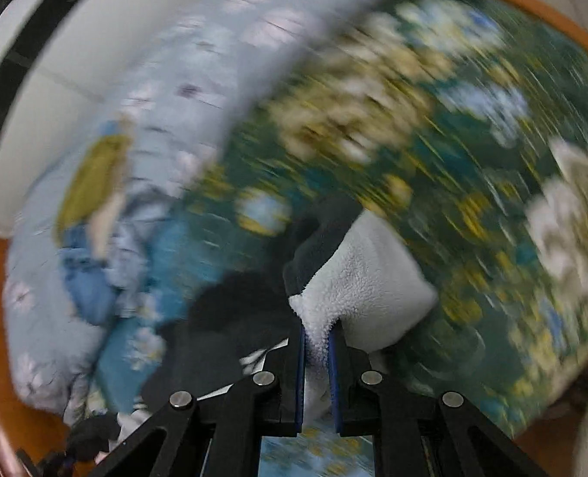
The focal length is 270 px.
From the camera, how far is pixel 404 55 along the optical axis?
0.330 m

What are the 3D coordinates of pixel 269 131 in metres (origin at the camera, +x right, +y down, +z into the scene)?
(-0.042, -0.175, 0.408)

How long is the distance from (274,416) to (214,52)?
2.285ft

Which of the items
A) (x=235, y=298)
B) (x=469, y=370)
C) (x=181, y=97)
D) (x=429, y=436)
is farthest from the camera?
(x=181, y=97)

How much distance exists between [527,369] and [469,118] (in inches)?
12.59

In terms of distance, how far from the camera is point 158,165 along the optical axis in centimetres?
46.3

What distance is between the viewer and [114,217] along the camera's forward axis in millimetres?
469

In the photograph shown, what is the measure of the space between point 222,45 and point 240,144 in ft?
1.083

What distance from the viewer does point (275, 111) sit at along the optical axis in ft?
1.355

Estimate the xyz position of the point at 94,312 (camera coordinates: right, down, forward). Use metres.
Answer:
(-0.444, 0.151, 0.450)

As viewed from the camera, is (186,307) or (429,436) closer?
(429,436)

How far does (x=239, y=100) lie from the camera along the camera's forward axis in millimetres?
396

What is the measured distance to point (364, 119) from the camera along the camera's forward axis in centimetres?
33.3

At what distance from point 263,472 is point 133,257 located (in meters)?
0.446

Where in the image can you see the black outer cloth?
(236,308)

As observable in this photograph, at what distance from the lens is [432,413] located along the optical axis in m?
0.055

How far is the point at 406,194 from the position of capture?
287mm

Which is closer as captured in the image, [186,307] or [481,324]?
[481,324]
